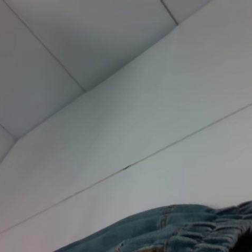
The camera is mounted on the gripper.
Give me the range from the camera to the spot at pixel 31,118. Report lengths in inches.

That's 48.1 inches.

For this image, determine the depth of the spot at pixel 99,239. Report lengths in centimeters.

I'd estimate 40.3 centimeters.

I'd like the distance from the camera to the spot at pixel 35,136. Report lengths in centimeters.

It's roughly 114.1 centimeters from the lens.

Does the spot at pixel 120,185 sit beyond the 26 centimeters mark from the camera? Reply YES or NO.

YES

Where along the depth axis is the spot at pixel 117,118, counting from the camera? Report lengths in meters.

I'd estimate 0.723 meters.

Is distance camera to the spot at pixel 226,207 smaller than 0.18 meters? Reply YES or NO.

NO

